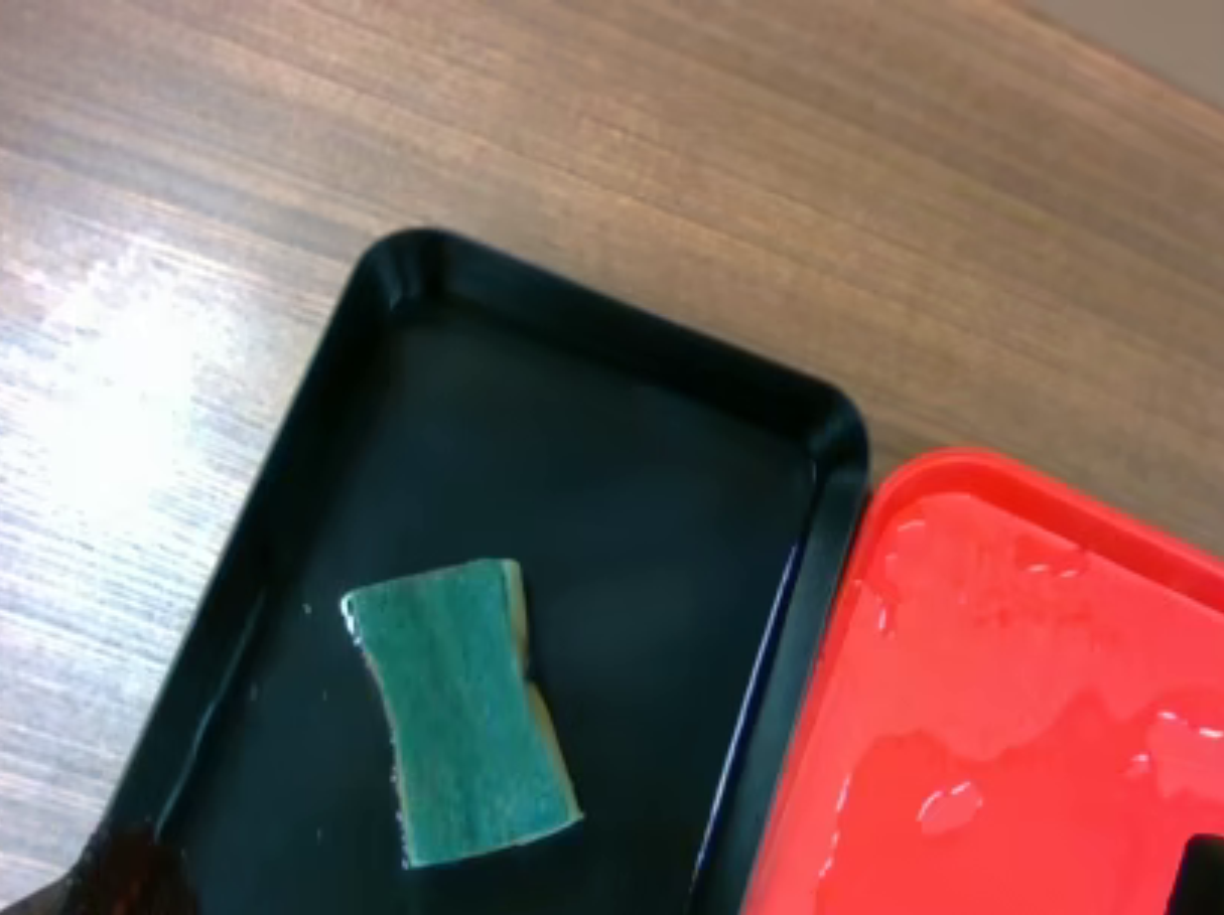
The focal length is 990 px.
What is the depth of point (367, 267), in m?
0.323
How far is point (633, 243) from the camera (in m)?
0.387
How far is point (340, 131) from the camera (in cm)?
37.1
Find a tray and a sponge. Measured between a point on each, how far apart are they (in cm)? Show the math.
Tray: at (521, 424), depth: about 36.0 cm
Sponge: at (433, 620), depth: about 31.2 cm
Gap in the image plane: about 7.1 cm
Depth gap = 36.0 - 31.2 = 4.8 cm
Total distance = sqrt(gap in the image plane^2 + depth gap^2) = sqrt(7.1^2 + 4.8^2) = 8.6 cm
